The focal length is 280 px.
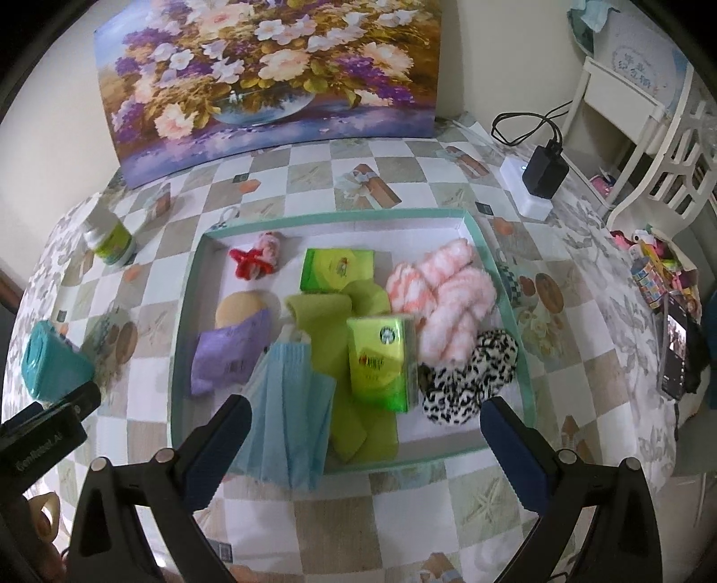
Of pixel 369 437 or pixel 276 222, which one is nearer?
pixel 369 437

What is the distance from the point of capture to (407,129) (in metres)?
0.39

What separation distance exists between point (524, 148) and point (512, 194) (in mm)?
226

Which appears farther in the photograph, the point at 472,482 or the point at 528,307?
the point at 528,307

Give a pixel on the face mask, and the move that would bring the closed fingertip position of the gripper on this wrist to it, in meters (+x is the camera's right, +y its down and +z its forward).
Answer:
(291,404), offset (-0.040, 0.012, 0.013)

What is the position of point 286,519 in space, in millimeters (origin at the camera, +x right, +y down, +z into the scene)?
(-61, 160, 168)

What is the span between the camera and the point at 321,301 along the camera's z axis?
8.59 inches

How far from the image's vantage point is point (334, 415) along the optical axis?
7.58 inches

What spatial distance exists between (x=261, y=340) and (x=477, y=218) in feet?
0.93

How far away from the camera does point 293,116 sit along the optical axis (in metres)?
0.35

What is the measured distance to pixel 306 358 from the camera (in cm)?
15.4

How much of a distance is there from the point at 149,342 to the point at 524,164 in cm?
57.1

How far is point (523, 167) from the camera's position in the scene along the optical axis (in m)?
0.33

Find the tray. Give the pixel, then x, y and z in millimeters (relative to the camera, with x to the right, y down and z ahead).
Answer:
[516, 332], at (133, 14, 214)

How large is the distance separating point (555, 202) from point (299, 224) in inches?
15.97

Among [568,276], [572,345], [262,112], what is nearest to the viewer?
[572,345]

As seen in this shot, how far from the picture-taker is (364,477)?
19.0 centimetres

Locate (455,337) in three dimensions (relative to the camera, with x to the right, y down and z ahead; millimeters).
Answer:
(66, 15, 189)

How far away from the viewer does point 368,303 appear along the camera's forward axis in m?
0.23
